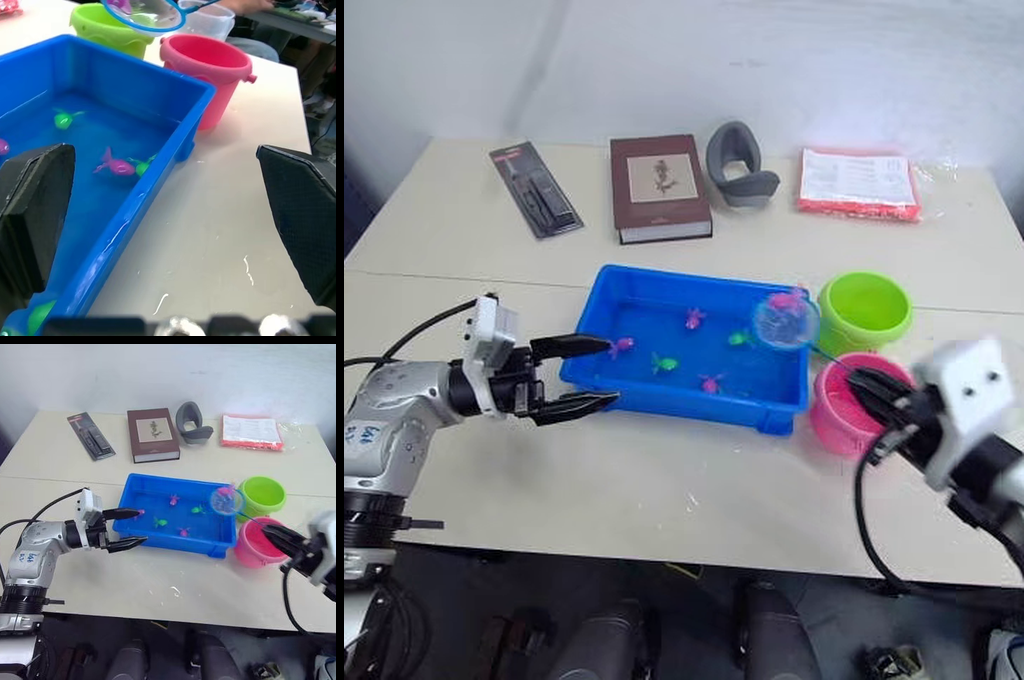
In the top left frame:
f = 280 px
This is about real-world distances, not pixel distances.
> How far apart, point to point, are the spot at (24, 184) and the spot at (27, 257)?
0.017 m
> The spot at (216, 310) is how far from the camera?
0.195 m
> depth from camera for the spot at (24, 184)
0.061 m
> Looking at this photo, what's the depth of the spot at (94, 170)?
0.249 m
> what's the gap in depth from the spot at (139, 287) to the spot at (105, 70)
0.116 m
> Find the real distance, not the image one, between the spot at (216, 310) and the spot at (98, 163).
0.158 m
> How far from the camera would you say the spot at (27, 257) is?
0.060 m
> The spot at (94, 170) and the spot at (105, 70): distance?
0.127 m
